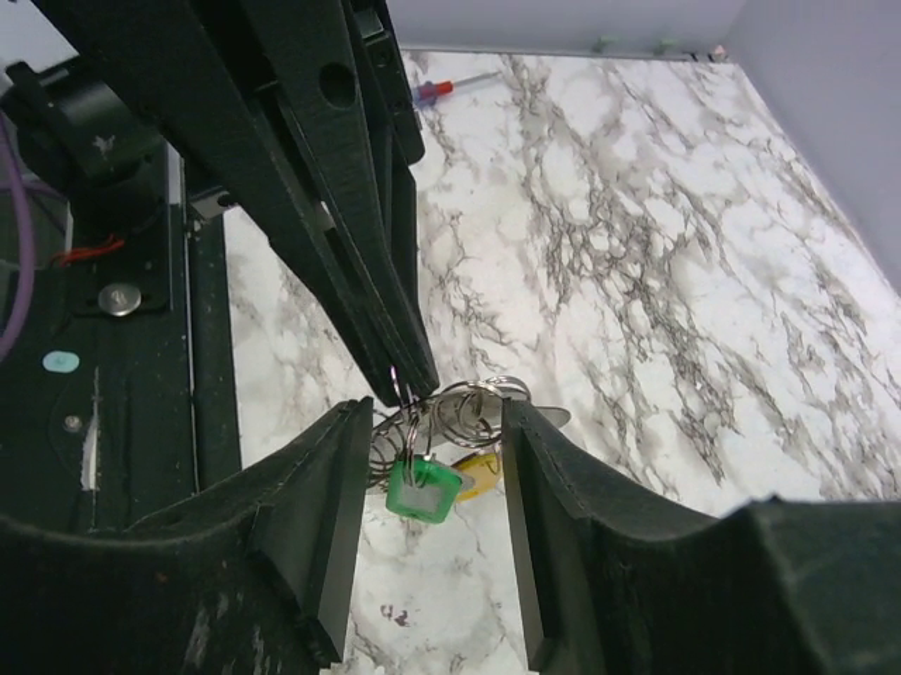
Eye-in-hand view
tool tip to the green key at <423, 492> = 3 cm
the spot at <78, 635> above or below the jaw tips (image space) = below
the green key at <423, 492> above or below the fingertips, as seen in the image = below
